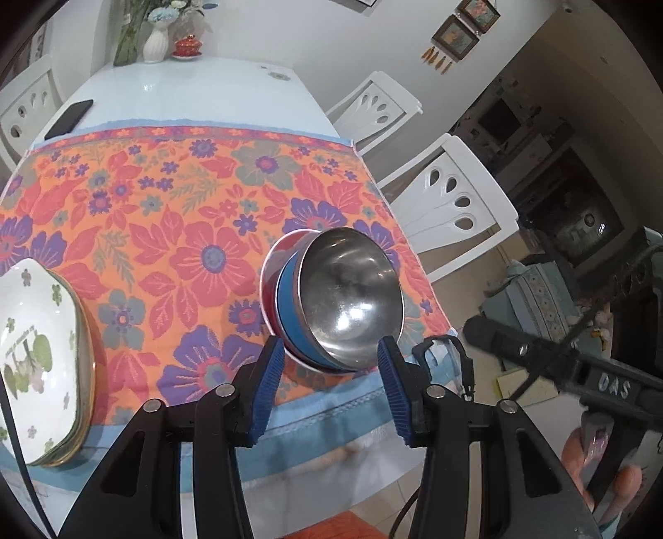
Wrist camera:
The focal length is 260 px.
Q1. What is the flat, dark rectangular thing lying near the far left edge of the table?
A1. It looks like a phone

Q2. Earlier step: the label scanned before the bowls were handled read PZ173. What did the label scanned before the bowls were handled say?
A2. The scanned label read PZ173.

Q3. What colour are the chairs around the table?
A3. White

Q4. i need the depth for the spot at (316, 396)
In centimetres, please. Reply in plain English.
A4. Approximately 24.7 centimeters.

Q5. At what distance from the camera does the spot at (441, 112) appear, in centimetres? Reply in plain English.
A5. The spot at (441, 112) sits about 120.4 centimeters away.

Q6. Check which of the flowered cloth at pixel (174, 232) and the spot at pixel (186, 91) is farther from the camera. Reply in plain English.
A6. the spot at pixel (186, 91)

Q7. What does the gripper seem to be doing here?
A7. Stacking or picking up bowls

